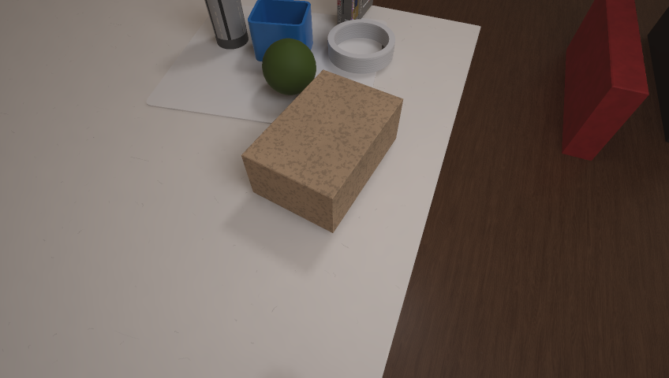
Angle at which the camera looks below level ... 55°
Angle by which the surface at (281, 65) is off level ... 51°
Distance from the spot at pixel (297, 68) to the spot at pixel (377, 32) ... 0.172 meters
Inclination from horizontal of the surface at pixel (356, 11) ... 90°
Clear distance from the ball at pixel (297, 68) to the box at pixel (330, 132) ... 0.026 meters
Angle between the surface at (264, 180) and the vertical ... 0°
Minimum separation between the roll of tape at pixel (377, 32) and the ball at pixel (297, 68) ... 0.042 meters
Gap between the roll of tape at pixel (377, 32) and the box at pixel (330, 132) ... 0.081 meters
